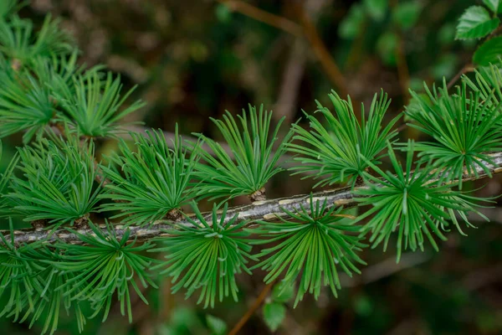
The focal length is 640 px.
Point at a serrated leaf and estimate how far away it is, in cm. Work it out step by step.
Location: (475, 23)
Edges: (457, 30), (497, 18)
Span in pixels = sqrt((497 - 457)**2 + (30 - 18)**2) = 42 px
True span ~ 1.9 cm
Depth = focal length * true span / span in pixels = 640 * 1.9 / 42 = 29.0 cm
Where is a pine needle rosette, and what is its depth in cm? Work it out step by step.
Location: (409, 204)
Edges: (356, 199), (479, 213)
Span in pixels = sqrt((479 - 356)**2 + (213 - 199)**2) = 124 px
True span ~ 4.4 cm
Depth = focal length * true span / span in pixels = 640 * 4.4 / 124 = 22.7 cm
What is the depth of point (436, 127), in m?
0.23
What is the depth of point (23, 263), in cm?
24.9
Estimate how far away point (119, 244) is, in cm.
24.2
